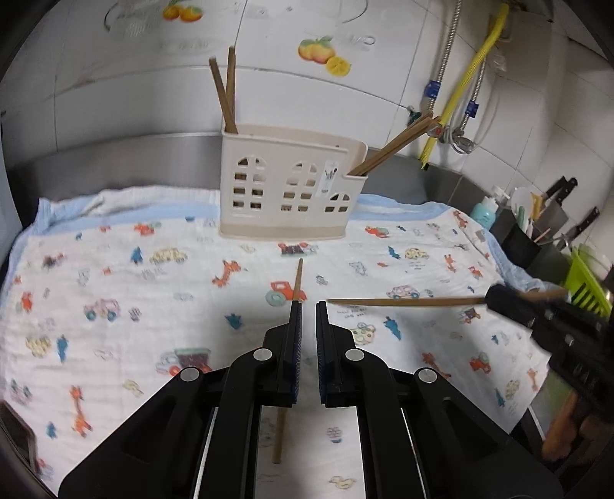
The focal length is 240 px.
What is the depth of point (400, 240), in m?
0.409
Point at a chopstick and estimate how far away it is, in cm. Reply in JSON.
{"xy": [231, 127], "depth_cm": 24.3}
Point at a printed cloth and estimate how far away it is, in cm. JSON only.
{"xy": [141, 329], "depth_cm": 17.9}
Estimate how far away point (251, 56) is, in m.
0.264
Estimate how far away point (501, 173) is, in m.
0.461
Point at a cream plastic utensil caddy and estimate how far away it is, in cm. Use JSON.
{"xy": [286, 186], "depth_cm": 27.9}
